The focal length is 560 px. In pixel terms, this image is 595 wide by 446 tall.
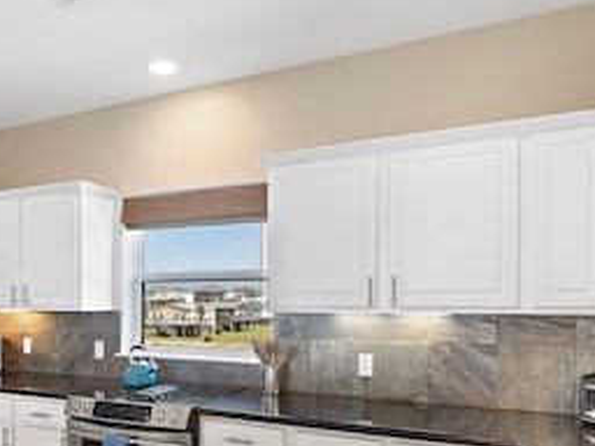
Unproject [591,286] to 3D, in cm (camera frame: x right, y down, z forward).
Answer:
(120, 29, 254)

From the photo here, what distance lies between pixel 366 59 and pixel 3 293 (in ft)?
9.23

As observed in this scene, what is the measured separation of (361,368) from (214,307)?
1062mm

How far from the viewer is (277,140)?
3.50 meters

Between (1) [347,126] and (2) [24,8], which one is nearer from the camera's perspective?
(2) [24,8]

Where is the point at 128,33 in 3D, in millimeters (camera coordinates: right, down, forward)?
(-906, -970, 2983)

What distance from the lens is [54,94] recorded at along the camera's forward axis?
372cm

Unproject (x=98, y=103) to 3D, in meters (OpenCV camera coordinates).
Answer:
(-1.43, -0.82, 3.93)

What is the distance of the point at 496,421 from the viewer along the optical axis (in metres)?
2.59

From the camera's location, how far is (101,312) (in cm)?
379

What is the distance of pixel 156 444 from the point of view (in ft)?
8.66

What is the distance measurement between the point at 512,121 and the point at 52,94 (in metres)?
2.80

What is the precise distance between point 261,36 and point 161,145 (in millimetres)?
1093

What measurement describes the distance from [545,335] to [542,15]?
5.12 ft

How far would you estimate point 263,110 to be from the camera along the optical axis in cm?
357

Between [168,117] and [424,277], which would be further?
[168,117]

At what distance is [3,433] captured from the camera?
312 cm

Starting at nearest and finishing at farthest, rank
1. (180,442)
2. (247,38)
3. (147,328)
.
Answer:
(180,442), (247,38), (147,328)

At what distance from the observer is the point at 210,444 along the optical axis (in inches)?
102

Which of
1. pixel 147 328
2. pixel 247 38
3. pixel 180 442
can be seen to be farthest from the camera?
pixel 147 328

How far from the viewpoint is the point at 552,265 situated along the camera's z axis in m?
2.63

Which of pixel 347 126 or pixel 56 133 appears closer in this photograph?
pixel 347 126

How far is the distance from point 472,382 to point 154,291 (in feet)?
6.94
